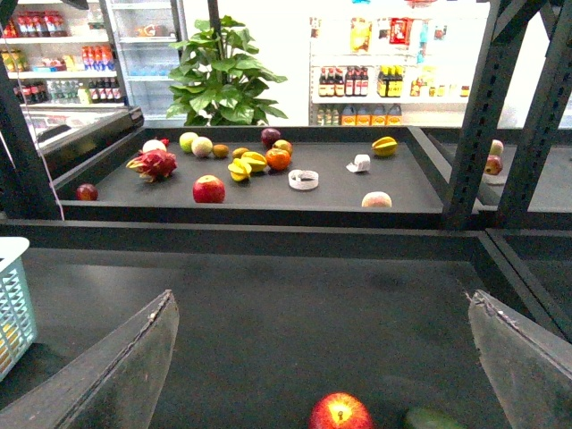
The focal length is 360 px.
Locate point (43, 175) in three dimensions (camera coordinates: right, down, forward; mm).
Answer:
(-619, -110, 897)

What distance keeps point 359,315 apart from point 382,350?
85 millimetres

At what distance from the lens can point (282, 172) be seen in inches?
52.03

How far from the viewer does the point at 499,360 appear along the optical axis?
0.086 metres

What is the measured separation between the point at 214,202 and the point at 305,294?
1.574 feet

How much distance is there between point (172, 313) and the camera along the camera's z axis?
97 millimetres

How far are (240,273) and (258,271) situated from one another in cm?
4.0

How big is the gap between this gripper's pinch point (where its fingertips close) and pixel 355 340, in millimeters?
586

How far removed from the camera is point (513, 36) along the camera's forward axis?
23.49 inches

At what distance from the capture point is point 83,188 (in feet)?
3.640

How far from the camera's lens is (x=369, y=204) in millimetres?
1003

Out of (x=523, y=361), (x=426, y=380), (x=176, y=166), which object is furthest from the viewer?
(x=176, y=166)

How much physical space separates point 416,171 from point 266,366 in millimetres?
948

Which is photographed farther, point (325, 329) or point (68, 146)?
point (68, 146)

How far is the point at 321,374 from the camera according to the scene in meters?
0.583

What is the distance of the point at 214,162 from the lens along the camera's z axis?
1425mm

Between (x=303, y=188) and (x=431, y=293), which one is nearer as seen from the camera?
(x=431, y=293)

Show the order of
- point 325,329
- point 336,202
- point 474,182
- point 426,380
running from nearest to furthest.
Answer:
point 426,380
point 325,329
point 474,182
point 336,202

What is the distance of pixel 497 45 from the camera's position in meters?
0.617

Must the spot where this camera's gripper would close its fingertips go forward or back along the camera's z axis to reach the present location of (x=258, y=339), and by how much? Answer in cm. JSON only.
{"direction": "forward", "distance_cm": 54.8}

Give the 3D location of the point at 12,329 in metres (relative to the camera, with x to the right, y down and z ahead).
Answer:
(-0.441, 0.178, 0.566)

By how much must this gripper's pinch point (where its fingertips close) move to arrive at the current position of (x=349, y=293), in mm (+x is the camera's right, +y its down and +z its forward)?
(122, 133, 640)

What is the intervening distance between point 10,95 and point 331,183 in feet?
2.935

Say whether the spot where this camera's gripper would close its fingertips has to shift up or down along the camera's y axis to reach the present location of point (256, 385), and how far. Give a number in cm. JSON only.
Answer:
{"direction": "down", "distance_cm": 24.6}

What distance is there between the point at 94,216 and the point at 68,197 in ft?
0.735

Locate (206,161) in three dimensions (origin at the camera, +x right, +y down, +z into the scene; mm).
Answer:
(-325, -232, 1437)
